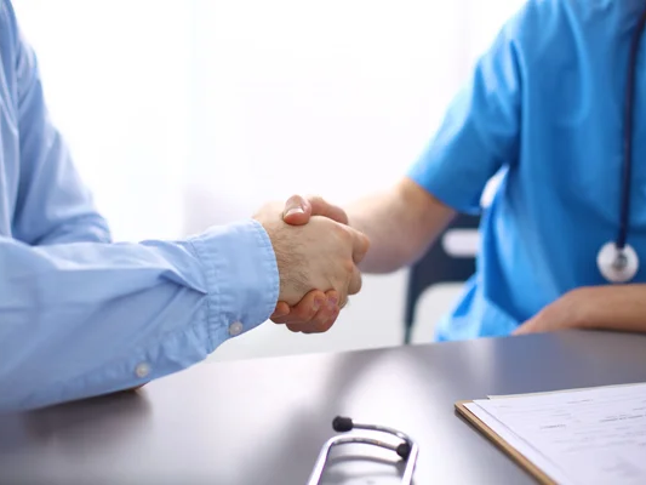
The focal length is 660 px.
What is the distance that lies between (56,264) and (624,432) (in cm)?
48

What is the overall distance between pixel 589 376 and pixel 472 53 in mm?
1421

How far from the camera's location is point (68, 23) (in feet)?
4.84

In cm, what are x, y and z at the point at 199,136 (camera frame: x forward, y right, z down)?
(168, -32, -27)

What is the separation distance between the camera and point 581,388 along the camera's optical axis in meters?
0.66

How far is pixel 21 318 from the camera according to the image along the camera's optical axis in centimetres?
51

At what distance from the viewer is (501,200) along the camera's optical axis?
46.5 inches

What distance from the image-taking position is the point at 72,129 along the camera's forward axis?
153 cm

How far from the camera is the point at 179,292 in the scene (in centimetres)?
58

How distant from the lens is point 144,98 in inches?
61.7

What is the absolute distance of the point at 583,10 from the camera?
3.52 feet

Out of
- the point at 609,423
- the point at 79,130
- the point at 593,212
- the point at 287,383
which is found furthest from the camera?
the point at 79,130

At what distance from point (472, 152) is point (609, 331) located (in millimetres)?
389

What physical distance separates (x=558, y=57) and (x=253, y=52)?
32.6 inches

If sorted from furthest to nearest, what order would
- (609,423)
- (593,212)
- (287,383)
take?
(593,212) → (287,383) → (609,423)

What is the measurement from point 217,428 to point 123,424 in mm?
83

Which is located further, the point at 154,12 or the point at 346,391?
the point at 154,12

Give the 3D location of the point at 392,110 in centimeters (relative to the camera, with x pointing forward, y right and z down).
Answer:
(185, 19, -37)

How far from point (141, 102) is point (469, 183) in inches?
32.8

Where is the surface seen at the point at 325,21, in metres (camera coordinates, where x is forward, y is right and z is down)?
(1.72, 0.01, -0.58)

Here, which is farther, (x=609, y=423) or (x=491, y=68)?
(x=491, y=68)

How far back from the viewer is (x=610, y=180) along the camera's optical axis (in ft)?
3.43

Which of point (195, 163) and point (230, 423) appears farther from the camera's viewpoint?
point (195, 163)
